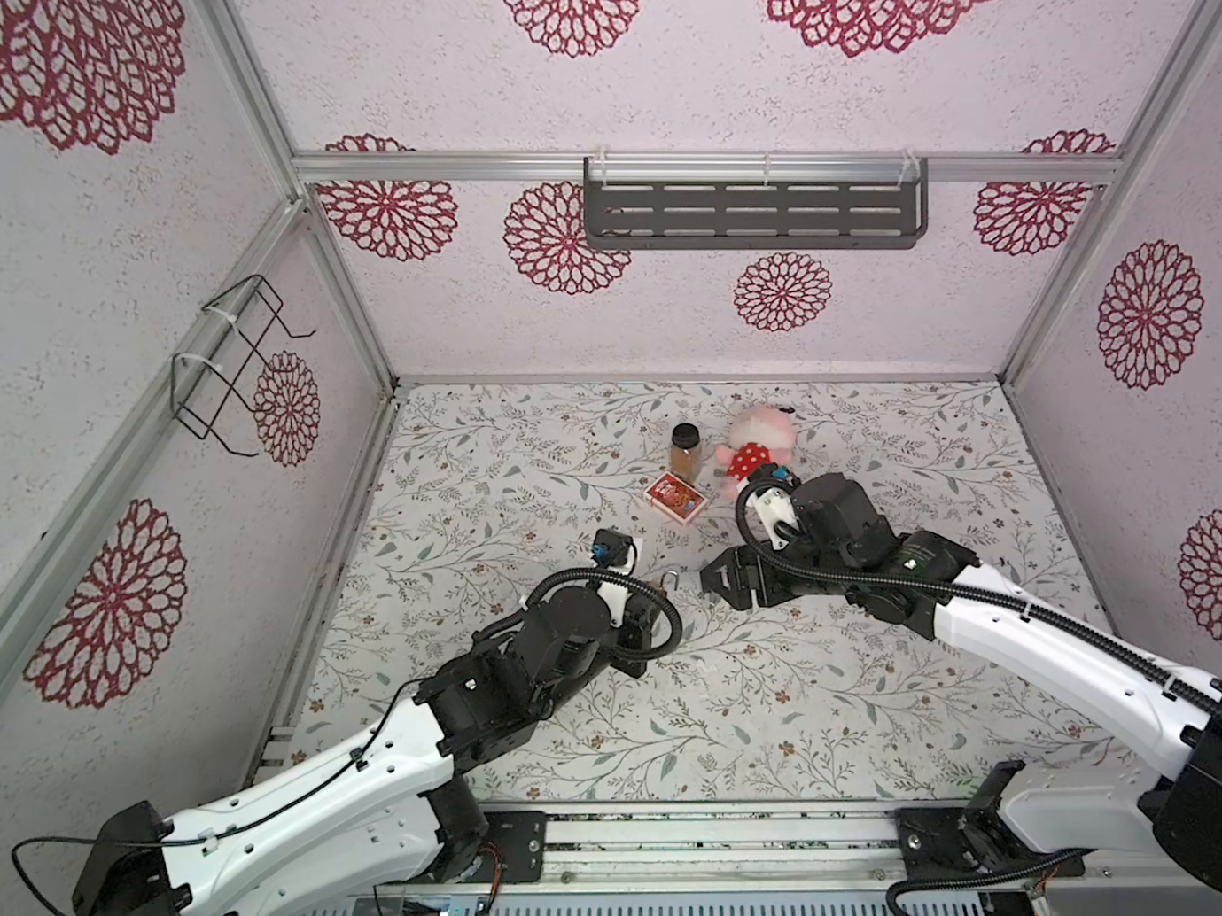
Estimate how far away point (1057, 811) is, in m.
0.58
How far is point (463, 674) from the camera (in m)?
0.56
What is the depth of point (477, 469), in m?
1.11
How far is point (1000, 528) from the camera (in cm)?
103.3
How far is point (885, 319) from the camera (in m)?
1.18
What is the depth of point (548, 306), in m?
1.16
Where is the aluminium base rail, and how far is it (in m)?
(769, 854), 0.757 m
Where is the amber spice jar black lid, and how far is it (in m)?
(685, 446), 1.023 m
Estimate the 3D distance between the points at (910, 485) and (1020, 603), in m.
0.59
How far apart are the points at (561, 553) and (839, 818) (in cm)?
51.2
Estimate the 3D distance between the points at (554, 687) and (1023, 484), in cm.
86.9
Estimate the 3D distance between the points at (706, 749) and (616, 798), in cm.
12.3
